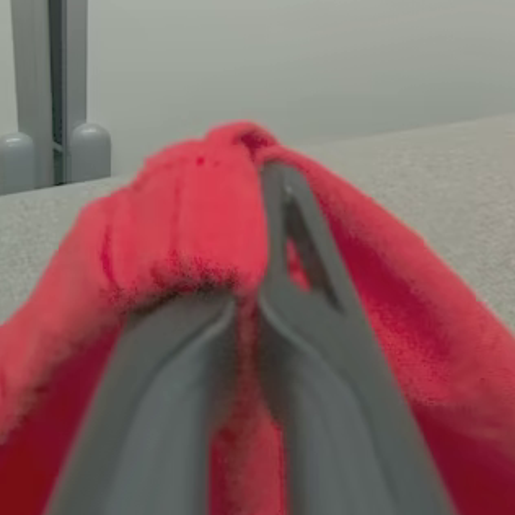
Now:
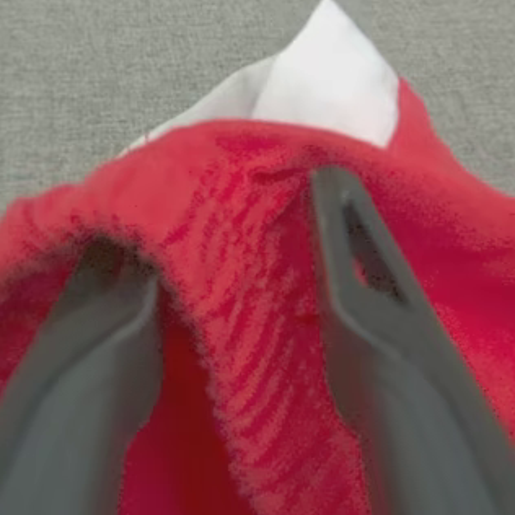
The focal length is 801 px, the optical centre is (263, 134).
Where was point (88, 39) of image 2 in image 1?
out of view
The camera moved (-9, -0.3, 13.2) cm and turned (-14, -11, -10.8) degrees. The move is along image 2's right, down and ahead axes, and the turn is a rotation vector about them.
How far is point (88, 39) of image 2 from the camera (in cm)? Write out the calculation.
Same point in image 1: out of view, so can't triangulate
Estimated depth ≈ 23.4 cm
